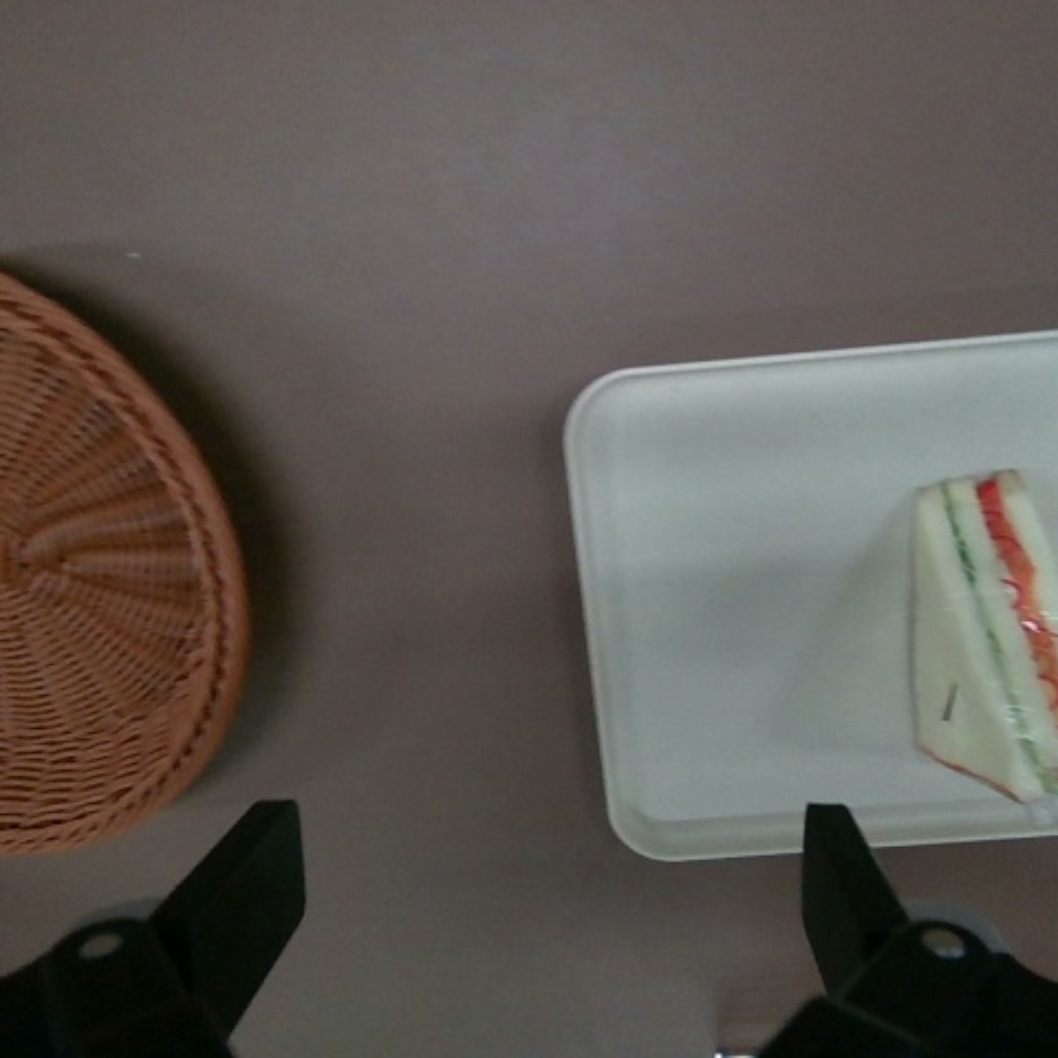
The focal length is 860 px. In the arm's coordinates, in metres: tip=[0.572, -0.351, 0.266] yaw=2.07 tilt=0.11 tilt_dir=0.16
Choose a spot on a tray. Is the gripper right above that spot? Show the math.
Tray: at (741, 486)
Spot straight below the gripper: (614, 504)
Gap right in the picture ≈ 0.061 m
Gap up in the picture ≈ 0.009 m
Picture right, in the arm's axes = (cos(yaw), sin(yaw)) = (cos(2.07), sin(2.07)) = (-0.479, 0.878)
Picture up, in the arm's axes = (-sin(yaw), cos(yaw)) = (-0.878, -0.479)
Move = gap right × picture right + gap up × picture up = 0.061 × (-0.479, 0.878) + 0.009 × (-0.878, -0.479) = (-0.037, 0.049) m
Goal = tip + move = (0.572, -0.351) + (-0.037, 0.049) = (0.535, -0.302) m
Distance to move = √((-0.037)² + 0.049²) = 0.061 m
Lined up (within 0.02 m)? 0.061 ≥ 0.02, so no
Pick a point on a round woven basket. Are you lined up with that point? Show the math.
Round woven basket: at (80, 627)
Spot straight below the gripper: (614, 504)
Gap right in the picture ≈ -0.270 m
Gap up in the picture ≈ -0.060 m
Picture right, in the arm's axes = (cos(yaw), sin(yaw)) = (cos(2.07), sin(2.07)) = (-0.479, 0.878)
Picture up, in the arm's axes = (-sin(yaw), cos(yaw)) = (-0.878, -0.479)
Move = gap right × picture right + gap up × picture up = -0.270 × (-0.479, 0.878) + (-0.060) × (-0.878, -0.479) = (0.182, -0.208) m
Goal = tip + move = (0.572, -0.351) + (0.182, -0.208) = (0.754, -0.559) m
Distance to move = √(0.182² + (-0.208)²) = 0.276 m
Lined up (within 0.02 m)? 0.276 ≥ 0.02, so no
